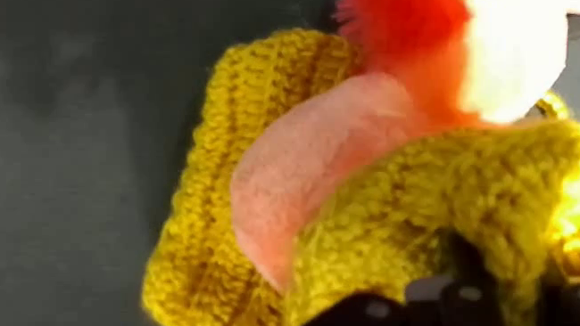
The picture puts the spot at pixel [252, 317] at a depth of 25.8 centimetres.
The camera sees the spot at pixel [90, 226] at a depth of 30.6 centimetres.
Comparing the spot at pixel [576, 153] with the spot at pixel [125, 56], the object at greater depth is the spot at pixel [125, 56].
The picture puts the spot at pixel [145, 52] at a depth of 31.3 centimetres.
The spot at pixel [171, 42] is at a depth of 31.2 centimetres.
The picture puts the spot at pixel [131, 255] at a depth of 30.4 centimetres.
